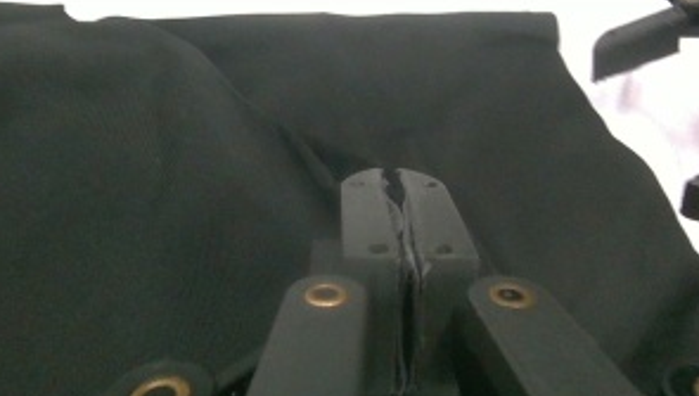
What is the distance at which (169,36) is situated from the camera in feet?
0.610

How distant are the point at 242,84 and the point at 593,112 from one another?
0.556 feet

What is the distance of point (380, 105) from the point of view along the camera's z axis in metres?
0.208

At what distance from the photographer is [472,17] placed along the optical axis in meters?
0.246

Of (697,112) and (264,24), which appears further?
(697,112)

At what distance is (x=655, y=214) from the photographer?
22.7cm

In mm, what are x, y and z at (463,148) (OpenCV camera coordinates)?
(47, -21, 214)

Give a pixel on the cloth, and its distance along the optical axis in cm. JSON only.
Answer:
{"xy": [77, 193], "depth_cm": 14.7}

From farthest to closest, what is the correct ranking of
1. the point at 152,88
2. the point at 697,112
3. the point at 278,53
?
the point at 697,112
the point at 278,53
the point at 152,88

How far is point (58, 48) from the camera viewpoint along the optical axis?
0.547ft

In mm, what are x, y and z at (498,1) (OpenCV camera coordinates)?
(83, -110, 284)

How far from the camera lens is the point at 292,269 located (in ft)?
0.527

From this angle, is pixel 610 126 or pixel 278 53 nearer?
pixel 278 53

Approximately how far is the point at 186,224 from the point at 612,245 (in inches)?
6.68

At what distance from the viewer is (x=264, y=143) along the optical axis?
178 millimetres

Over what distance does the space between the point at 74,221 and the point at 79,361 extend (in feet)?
0.127

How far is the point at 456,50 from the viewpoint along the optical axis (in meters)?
0.238

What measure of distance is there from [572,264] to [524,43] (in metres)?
0.112
